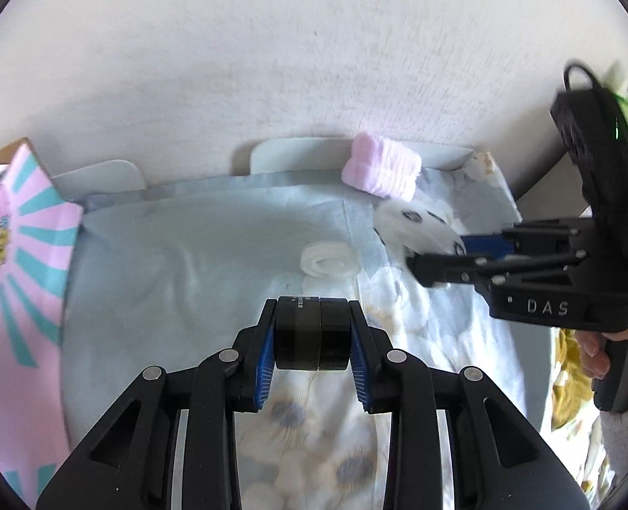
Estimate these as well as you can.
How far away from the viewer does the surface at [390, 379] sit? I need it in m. 0.07 m
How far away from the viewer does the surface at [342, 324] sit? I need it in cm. 10 cm
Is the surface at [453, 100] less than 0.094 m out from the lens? no
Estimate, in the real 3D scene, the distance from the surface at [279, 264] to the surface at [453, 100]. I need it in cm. 21 cm
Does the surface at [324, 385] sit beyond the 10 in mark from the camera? no
